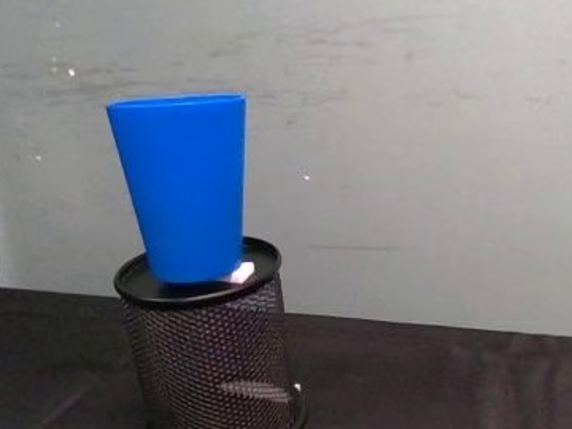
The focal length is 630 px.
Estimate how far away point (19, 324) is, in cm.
51.2
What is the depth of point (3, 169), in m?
0.93
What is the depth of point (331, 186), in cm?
77.6
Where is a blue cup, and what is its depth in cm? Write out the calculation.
Location: (178, 142)
Edge pixels: (175, 97), (182, 282)
Size in the image = sqrt((182 - 175)^2 + (282 - 97)^2) = 185 px
True size: about 8.3 cm
Distance from the camera = focal length * true size / size in the image = 630 * 8.3 / 185 = 28.3 cm
